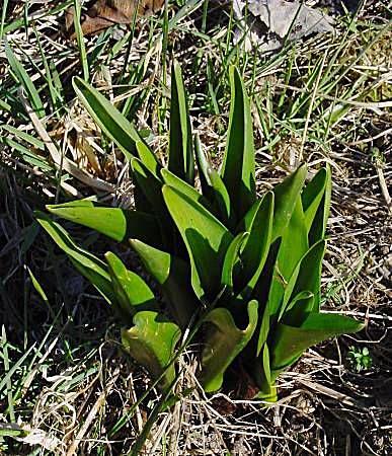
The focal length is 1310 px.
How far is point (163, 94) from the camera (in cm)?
109.6
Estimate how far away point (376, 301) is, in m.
1.04
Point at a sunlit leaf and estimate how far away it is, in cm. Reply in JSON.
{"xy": [109, 220], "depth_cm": 84.6}
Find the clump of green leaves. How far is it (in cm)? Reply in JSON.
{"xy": [208, 249], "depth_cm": 83.6}
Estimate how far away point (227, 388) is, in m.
0.95
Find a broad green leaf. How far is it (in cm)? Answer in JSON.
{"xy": [239, 150], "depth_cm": 86.6}
